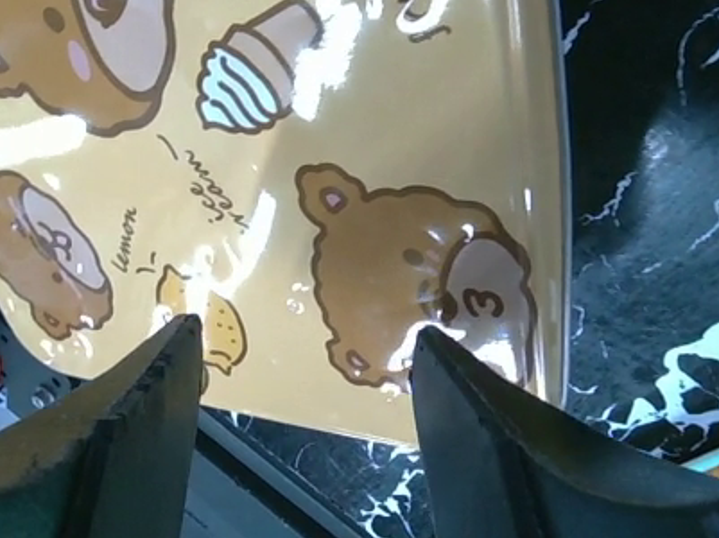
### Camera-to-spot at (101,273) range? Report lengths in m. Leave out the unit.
0.209

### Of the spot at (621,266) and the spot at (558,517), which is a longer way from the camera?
spot at (621,266)

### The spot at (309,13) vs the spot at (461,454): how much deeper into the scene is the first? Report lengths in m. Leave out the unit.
0.037

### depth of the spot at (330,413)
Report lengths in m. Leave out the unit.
0.198

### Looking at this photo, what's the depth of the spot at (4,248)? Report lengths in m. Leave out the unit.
0.221

